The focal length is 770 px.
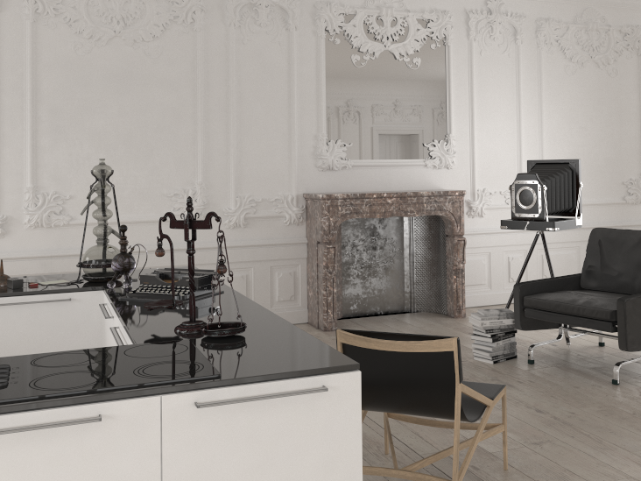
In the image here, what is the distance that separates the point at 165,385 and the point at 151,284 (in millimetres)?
1600

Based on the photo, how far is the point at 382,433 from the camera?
4.43 m

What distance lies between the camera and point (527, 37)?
8.18m

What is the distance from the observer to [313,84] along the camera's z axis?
292 inches

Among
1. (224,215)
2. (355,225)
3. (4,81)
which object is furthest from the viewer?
(355,225)

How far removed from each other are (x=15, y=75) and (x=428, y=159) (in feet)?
12.9

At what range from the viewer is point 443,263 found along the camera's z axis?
7.77 m

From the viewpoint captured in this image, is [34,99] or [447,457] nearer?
[447,457]

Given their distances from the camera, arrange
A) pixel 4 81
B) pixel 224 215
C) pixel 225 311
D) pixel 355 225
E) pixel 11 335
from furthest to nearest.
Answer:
pixel 355 225
pixel 224 215
pixel 4 81
pixel 11 335
pixel 225 311

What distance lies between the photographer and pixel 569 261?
8544 mm

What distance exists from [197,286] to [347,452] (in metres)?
1.48

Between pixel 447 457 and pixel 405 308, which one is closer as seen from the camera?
pixel 447 457

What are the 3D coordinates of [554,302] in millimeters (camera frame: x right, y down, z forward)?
(1666, 441, 5510)

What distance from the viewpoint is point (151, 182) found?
6.98 m

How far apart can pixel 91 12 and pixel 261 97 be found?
1.67 meters

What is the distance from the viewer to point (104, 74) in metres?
6.77

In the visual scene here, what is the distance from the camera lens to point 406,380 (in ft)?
11.0

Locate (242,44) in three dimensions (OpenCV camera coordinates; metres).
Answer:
(-0.74, -1.83, 7.14)

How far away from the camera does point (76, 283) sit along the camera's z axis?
4193mm

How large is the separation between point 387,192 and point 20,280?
3.96 meters

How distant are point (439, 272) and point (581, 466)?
4056 millimetres

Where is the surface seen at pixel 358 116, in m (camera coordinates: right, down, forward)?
(0.38, -1.23, 7.59)

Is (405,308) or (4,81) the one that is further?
(405,308)
